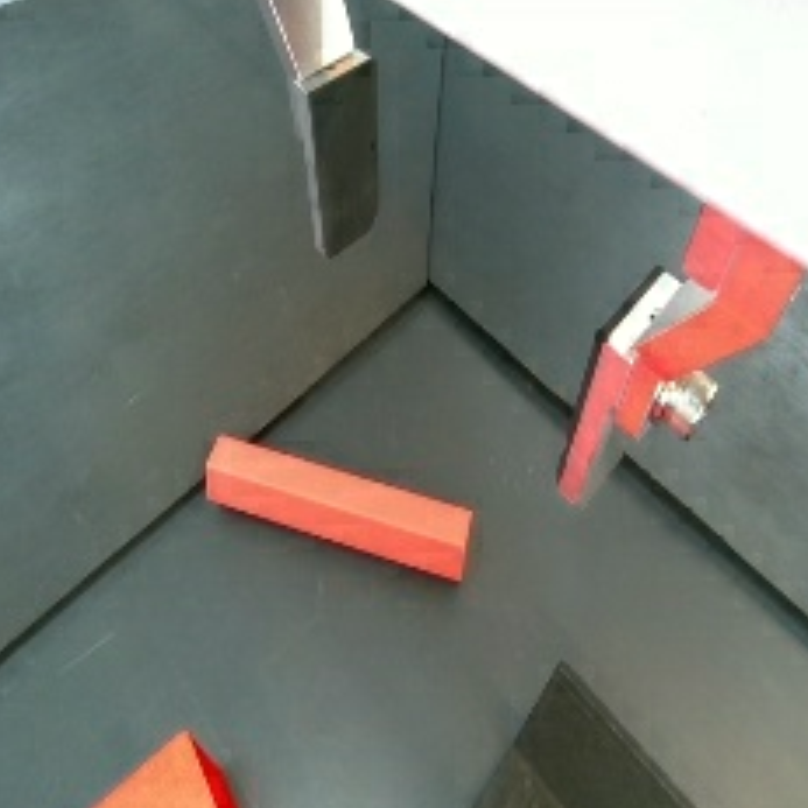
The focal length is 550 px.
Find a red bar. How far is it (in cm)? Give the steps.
Pixel: (292, 491)
Endpoints: (207, 464), (467, 547)
Span in the image = √((467 − 207)² + (547 − 464)²) = 273 px
True span ≈ 14.9 cm
Depth = focal length × true span / span in the image = 550 × 14.9 / 273 = 30.0 cm
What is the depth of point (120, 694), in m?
0.28
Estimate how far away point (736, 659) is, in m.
0.29
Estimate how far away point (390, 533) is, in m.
0.29
